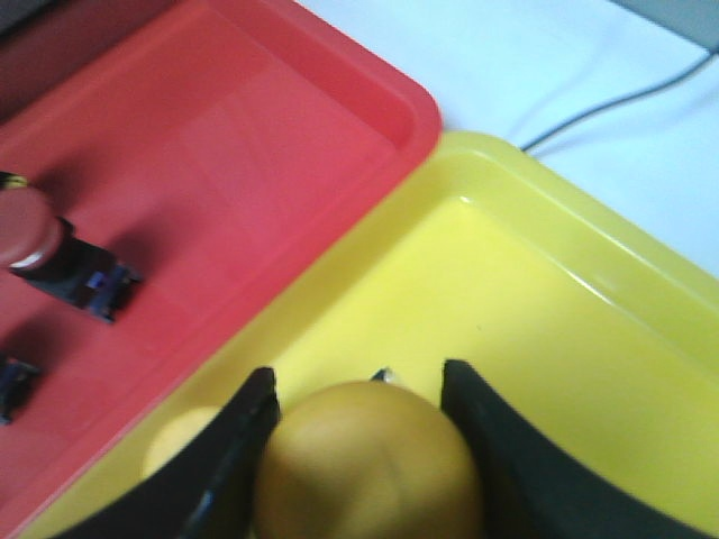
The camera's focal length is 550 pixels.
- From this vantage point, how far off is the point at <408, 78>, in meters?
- Around 0.297 m.
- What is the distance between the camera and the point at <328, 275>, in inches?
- Approximately 10.4 in.
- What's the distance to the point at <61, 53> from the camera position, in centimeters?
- Roughly 35.1 cm.
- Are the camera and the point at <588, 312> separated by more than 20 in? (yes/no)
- No.
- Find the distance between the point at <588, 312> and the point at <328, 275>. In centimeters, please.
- I get 12.2 cm.
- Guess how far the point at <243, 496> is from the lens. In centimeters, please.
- It's about 7.9 cm away.
